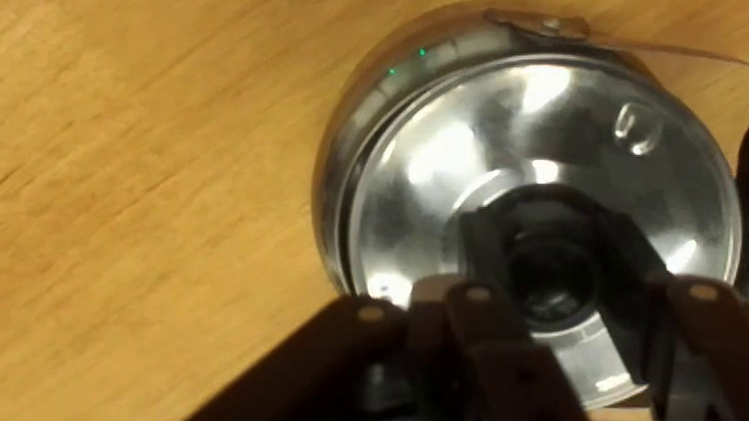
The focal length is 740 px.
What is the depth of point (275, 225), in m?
0.28
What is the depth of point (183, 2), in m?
0.25
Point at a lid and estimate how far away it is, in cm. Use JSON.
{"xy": [535, 118], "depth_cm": 17.4}
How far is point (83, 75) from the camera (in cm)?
25.5
